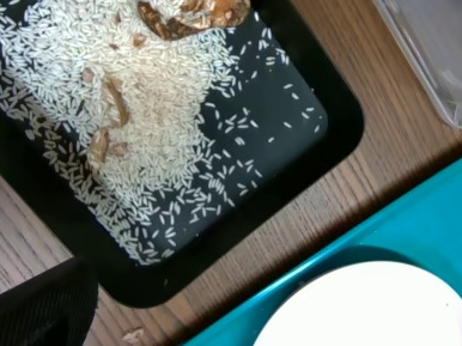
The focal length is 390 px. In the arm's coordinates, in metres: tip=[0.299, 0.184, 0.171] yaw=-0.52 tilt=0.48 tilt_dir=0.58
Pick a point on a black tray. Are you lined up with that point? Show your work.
Black tray: at (143, 285)
Going straight down, the gripper lands at: (223, 182)
Error right in the image ~ -0.051 m
Error up in the image ~ -0.062 m
Image right, in the arm's axes = (cos(yaw), sin(yaw)) = (cos(-0.52), sin(-0.52)) = (0.868, -0.497)
Image up, in the arm's axes = (-sin(yaw), cos(yaw)) = (0.497, 0.868)
Move = error right * image right + error up * image up = -0.051 * (0.868, -0.497) + (-0.062) * (0.497, 0.868) = (-0.075, -0.028) m
New position = tip + move = (0.299, 0.184) + (-0.075, -0.028) = (0.224, 0.156) m
Length of the move = sqrt((-0.075)**2 + (-0.028)**2) = 0.080 m
Lined up (within 0.02 m)? 0.080 >= 0.02, so no
